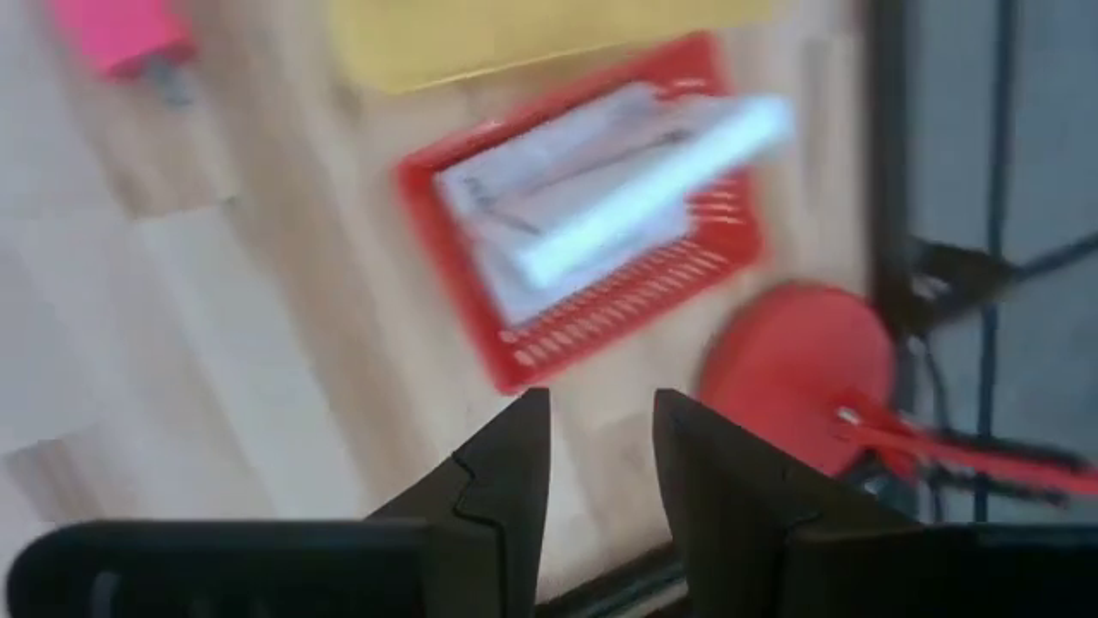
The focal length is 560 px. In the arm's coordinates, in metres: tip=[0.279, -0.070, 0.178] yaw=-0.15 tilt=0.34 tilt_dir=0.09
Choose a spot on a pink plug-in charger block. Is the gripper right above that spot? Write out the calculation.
Pink plug-in charger block: pixel (127, 33)
Spot straight below the gripper: (464, 264)
Gap right in the picture ≈ -0.115 m
Gap up in the picture ≈ 0.089 m
Picture right, in the arm's axes = (cos(yaw), sin(yaw)) = (cos(-0.15), sin(-0.15)) = (0.989, -0.149)
Picture up, in the arm's axes = (-sin(yaw), cos(yaw)) = (0.149, 0.989)
Move = gap right * picture right + gap up * picture up = -0.115 * (0.989, -0.149) + 0.089 * (0.149, 0.989) = (-0.100, 0.105) m
Target = tip + move = (0.279, -0.070) + (-0.100, 0.105) = (0.179, 0.035) m
Distance to move = sqrt((-0.100)^2 + 0.105^2) = 0.145 m
Lined up (within 0.02 m)? 0.145 >= 0.02, so no
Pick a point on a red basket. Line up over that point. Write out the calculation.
Red basket: pixel (527, 351)
Spot straight below the gripper: (464, 264)
Gap right in the picture ≈ 0.030 m
Gap up in the picture ≈ -0.045 m
Picture right, in the arm's axes = (cos(yaw), sin(yaw)) = (cos(-0.15), sin(-0.15)) = (0.989, -0.149)
Picture up, in the arm's axes = (-sin(yaw), cos(yaw)) = (0.149, 0.989)
Move = gap right * picture right + gap up * picture up = 0.030 * (0.989, -0.149) + (-0.045) * (0.149, 0.989) = (0.023, -0.049) m
Target = tip + move = (0.279, -0.070) + (0.023, -0.049) = (0.302, -0.119) m
Distance to move = sqrt(0.023^2 + (-0.049)^2) = 0.054 m
Lined up to begin with (within 0.02 m)? 0.054 >= 0.02, so no
